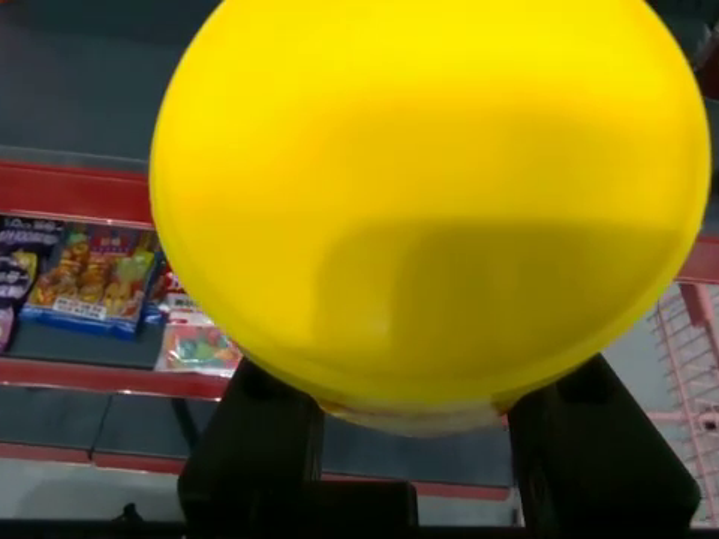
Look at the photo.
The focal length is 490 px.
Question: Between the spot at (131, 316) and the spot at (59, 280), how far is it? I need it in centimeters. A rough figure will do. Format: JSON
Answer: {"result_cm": 12}

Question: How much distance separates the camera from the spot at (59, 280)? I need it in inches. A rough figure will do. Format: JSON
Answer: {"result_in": 28}

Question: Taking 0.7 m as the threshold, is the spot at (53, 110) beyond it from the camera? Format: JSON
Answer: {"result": false}

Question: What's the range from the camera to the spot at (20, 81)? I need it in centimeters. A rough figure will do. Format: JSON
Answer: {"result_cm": 38}

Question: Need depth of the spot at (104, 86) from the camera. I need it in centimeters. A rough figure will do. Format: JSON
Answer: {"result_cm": 38}

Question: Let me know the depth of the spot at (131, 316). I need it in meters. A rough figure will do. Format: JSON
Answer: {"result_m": 0.70}

